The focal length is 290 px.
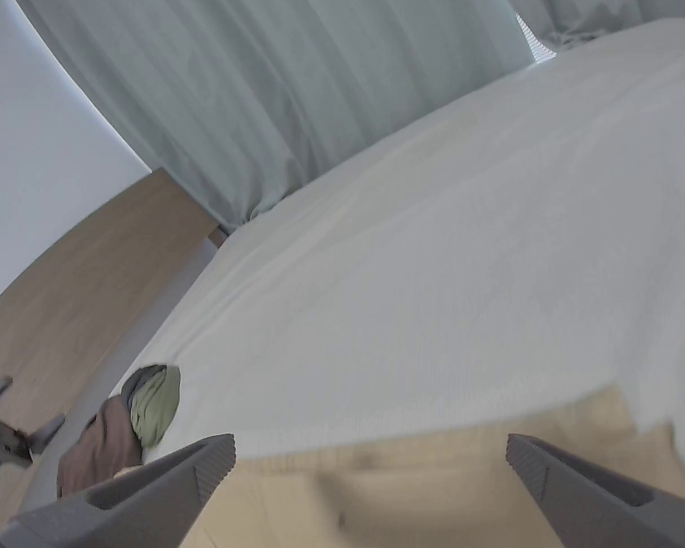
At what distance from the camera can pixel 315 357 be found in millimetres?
277

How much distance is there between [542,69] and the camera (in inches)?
22.67

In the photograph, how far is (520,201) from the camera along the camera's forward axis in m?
0.250

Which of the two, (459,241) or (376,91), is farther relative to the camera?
(376,91)

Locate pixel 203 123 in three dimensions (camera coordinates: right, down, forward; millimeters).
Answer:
(-581, -621, 1091)

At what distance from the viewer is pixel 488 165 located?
0.347 meters

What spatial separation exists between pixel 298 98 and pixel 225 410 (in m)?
1.044

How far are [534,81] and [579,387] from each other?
2.398 ft

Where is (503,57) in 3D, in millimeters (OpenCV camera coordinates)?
(488, -692, 723)

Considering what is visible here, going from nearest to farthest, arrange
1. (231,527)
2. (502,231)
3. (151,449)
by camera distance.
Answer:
(231,527), (502,231), (151,449)

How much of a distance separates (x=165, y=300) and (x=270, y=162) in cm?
68.8

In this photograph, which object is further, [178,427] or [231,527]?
[178,427]

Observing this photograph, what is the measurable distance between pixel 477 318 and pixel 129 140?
159.2 cm

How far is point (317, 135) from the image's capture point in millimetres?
1053

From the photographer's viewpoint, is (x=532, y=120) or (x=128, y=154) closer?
(x=532, y=120)

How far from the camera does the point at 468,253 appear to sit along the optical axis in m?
0.247

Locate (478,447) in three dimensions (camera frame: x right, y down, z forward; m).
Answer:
(0.069, 0.089, 0.125)

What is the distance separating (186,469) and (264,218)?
114.6 centimetres

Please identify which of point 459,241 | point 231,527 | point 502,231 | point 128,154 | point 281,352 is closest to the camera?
point 231,527

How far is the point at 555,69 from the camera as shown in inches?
20.62

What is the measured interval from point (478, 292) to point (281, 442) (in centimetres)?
19.9

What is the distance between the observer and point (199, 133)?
3.692ft

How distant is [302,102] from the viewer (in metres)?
0.986
